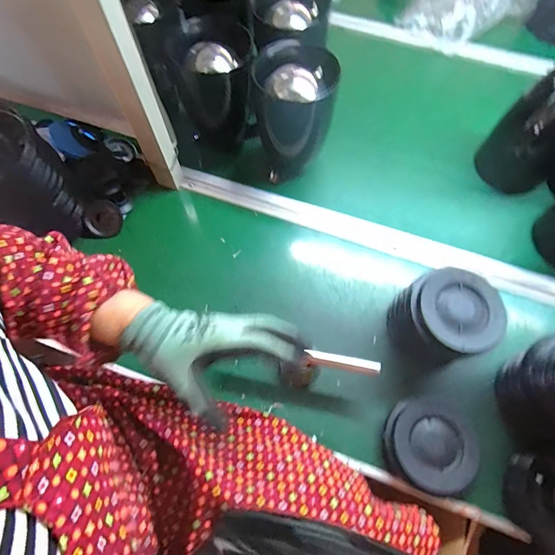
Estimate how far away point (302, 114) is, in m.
0.543
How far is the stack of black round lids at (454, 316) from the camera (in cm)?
50.3
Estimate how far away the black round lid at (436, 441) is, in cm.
47.5
